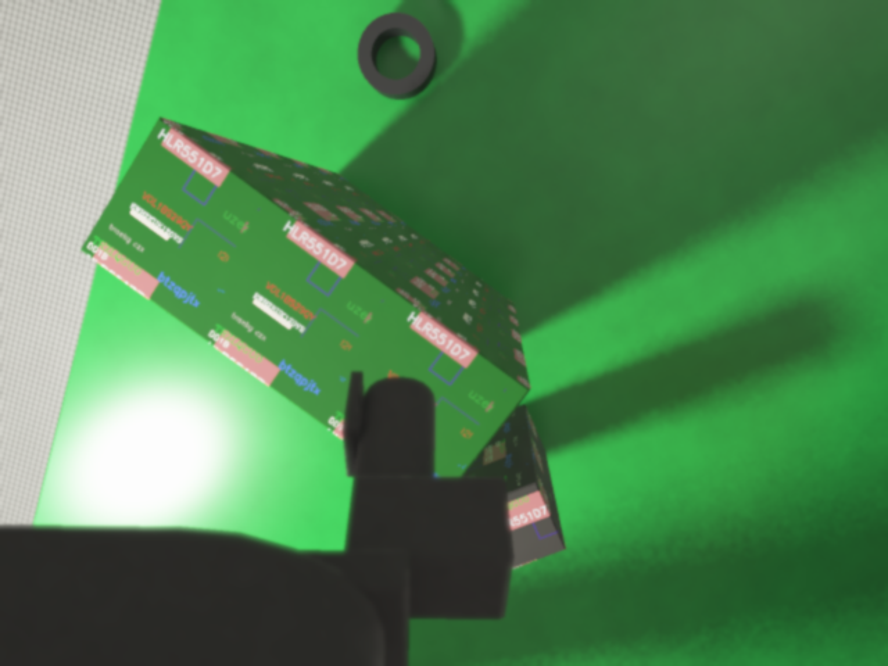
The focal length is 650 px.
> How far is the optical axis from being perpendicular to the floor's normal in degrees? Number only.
79
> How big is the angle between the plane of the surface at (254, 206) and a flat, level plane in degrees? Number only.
0
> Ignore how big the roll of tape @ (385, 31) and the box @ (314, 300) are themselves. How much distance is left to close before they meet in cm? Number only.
6
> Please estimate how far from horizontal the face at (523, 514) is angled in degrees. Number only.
0
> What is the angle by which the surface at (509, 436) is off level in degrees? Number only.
90
